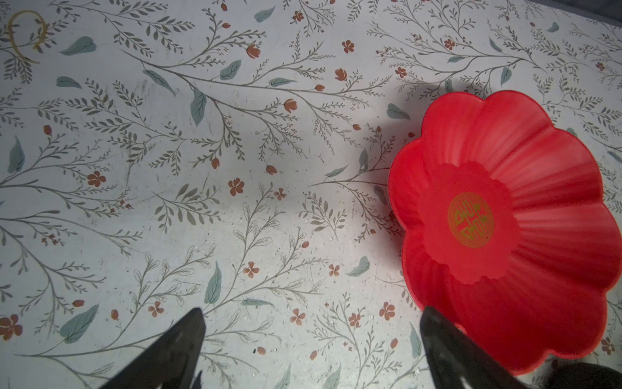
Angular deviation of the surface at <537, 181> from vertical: 53°
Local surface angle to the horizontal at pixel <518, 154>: 37°
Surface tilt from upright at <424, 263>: 54°
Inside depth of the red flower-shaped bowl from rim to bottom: 48 millimeters
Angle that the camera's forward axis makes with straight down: 13°
